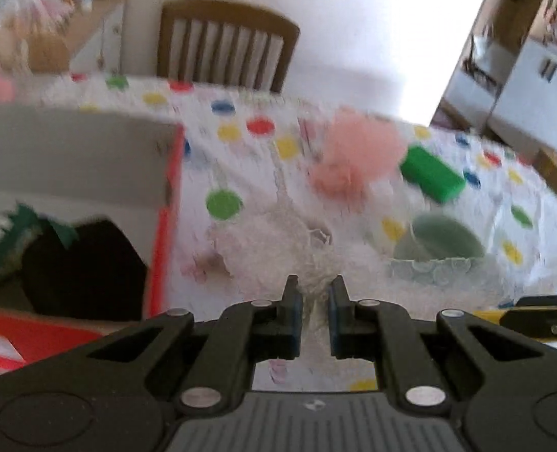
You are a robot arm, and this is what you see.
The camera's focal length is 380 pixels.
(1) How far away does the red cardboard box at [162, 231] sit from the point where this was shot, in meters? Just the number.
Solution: 0.239
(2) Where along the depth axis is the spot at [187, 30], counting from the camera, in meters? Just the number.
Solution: 1.103
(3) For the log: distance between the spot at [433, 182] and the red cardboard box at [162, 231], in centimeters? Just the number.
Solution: 41.9
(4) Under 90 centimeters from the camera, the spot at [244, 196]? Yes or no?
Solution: yes
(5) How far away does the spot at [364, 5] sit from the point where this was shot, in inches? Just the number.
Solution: 45.7
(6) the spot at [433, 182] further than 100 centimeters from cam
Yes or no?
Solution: no
